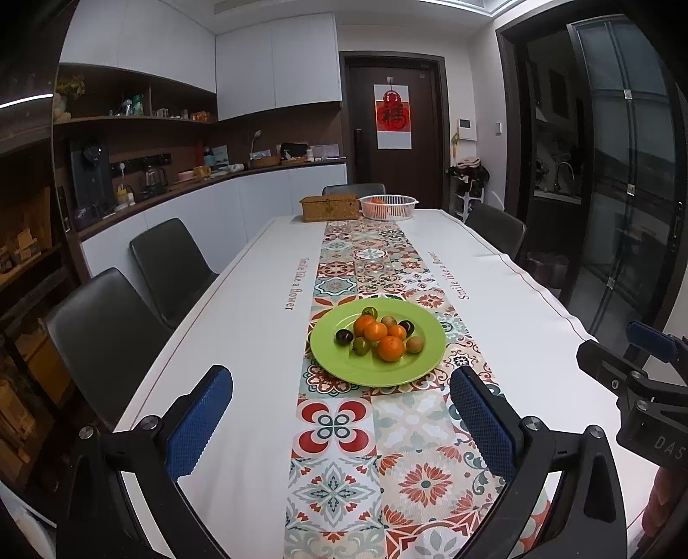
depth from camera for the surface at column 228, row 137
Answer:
~195.2 centimetres
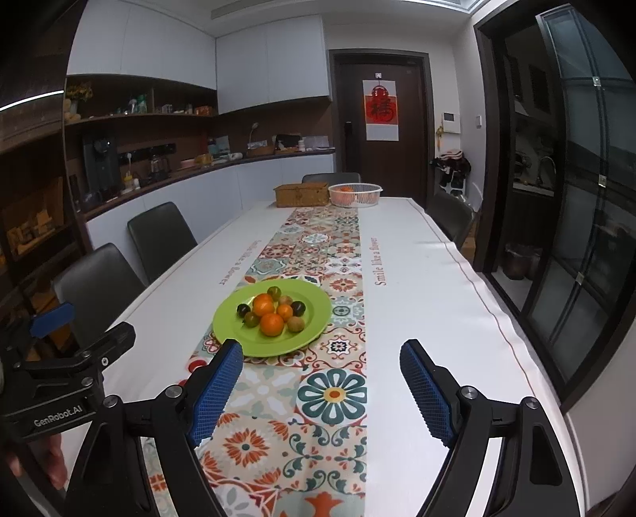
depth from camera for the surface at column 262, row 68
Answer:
~151.5 centimetres
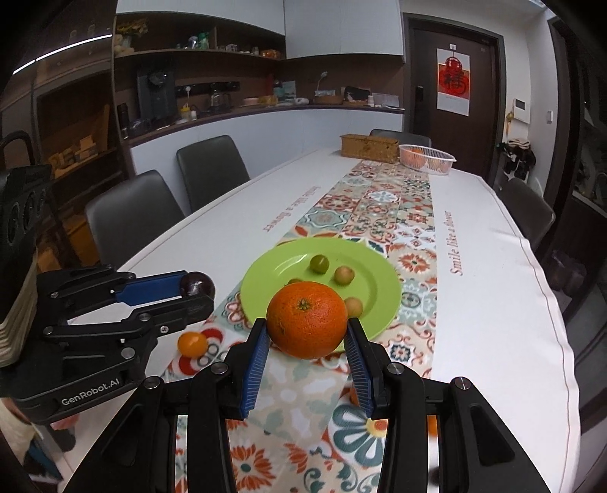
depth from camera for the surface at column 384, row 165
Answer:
~87.6 centimetres
